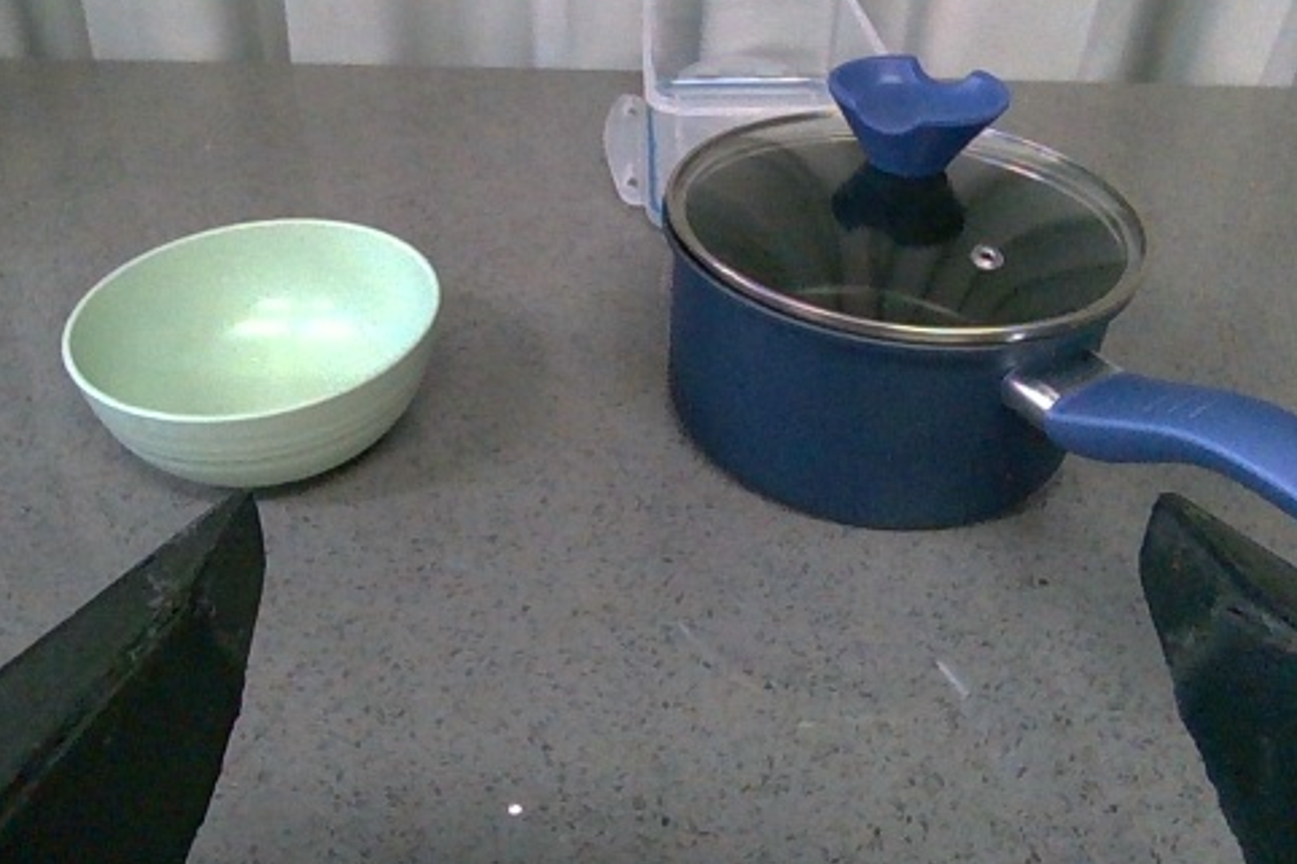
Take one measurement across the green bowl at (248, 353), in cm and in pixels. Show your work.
Actual span ≈ 12.6 cm
Edges: (63, 353), (426, 353)
Apparent span = 426 − 63 = 363 px
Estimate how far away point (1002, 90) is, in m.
0.361
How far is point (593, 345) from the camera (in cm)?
47.3
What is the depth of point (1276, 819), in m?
0.083
